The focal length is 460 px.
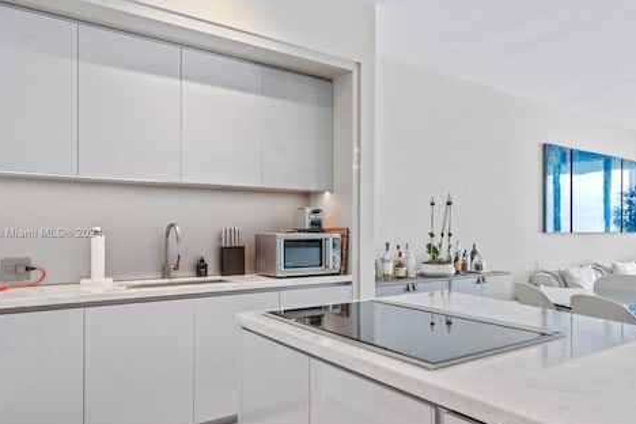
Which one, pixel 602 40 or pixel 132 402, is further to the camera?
pixel 602 40

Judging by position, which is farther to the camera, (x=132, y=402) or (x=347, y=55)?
(x=347, y=55)

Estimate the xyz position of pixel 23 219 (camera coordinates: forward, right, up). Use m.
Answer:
(2.58, -1.52, -0.04)

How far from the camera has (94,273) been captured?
2.58m

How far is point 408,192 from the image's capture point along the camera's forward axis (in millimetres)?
4154

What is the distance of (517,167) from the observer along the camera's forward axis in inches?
197

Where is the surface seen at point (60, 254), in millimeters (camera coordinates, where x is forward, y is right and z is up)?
(2654, -1389, -238)

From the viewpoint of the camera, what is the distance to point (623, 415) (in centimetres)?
63

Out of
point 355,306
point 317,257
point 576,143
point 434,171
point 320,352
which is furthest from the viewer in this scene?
point 576,143

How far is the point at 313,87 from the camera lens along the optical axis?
3212 millimetres

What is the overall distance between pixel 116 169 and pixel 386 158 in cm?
222

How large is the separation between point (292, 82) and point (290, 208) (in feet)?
2.88

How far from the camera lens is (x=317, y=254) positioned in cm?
299

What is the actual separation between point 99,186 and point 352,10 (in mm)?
1906

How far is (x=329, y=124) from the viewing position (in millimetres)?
3274

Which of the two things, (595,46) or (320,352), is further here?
(595,46)

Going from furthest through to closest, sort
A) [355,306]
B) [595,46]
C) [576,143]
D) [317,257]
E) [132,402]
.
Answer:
[576,143]
[595,46]
[317,257]
[132,402]
[355,306]

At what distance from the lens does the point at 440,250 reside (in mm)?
4317

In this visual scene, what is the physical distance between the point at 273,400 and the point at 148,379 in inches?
52.6

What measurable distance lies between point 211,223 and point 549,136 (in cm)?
425

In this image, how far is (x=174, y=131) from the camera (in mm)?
2731

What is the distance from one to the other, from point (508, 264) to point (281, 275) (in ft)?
9.92

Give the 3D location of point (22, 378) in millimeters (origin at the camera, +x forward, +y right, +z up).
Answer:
(2103, -1271, -725)
